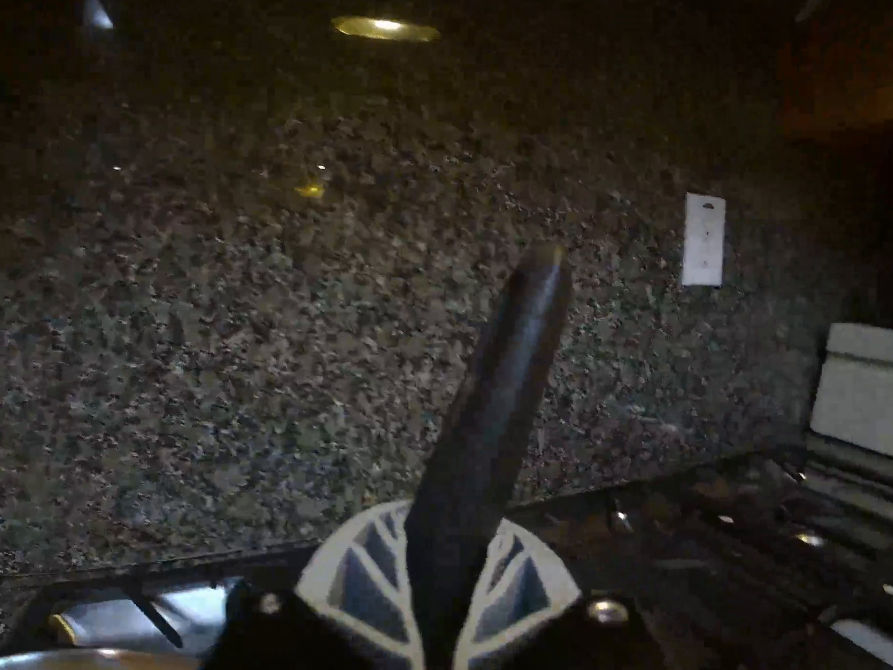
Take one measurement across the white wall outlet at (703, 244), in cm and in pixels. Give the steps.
Real span: about 11.2 cm
Edges: (701, 284), (706, 196)
Span in the image = sqrt((706 - 701)^2 + (284 - 196)^2) = 88 px
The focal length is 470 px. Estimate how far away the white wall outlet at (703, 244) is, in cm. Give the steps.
Depth = focal length * real span / span in the image = 470 * 11.2 / 88 = 59.8 cm
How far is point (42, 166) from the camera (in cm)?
32.0
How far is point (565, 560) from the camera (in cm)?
38.4
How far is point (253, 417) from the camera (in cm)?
42.4
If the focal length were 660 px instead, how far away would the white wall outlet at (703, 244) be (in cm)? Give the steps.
Depth = focal length * real span / span in the image = 660 * 11.2 / 88 = 84.0 cm
